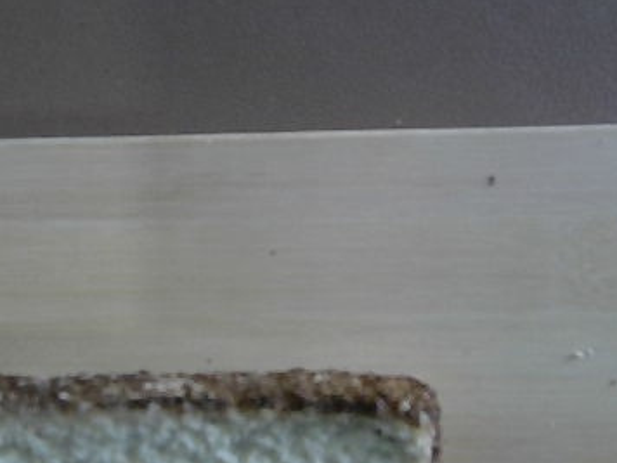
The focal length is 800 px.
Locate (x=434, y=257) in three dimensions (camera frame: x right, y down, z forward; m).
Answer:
(0.025, 0.005, 0.157)

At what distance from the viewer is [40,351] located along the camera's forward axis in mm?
160

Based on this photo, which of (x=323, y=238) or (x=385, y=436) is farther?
(x=323, y=238)

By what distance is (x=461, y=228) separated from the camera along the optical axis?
0.16m

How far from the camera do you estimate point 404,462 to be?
130 millimetres

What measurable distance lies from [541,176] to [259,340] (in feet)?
0.21

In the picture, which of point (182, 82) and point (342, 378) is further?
point (182, 82)

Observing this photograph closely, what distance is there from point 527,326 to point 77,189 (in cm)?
9.3

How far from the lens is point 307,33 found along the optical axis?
17.1 cm

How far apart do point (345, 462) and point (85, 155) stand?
0.264 feet

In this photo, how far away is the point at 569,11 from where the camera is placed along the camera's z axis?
6.64 inches

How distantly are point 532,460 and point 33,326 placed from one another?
102mm

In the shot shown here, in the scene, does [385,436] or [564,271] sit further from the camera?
[564,271]

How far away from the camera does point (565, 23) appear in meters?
0.17

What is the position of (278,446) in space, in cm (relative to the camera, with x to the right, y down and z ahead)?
(-0.5, 3.4, 12.8)

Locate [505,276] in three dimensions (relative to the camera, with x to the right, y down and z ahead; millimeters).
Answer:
(38, 9, 156)

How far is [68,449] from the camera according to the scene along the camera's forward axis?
4.83 inches

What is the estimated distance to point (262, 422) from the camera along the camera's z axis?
0.13 meters

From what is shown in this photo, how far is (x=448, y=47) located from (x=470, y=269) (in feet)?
0.16

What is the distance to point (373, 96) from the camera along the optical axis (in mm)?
170

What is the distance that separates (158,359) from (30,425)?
3.9cm
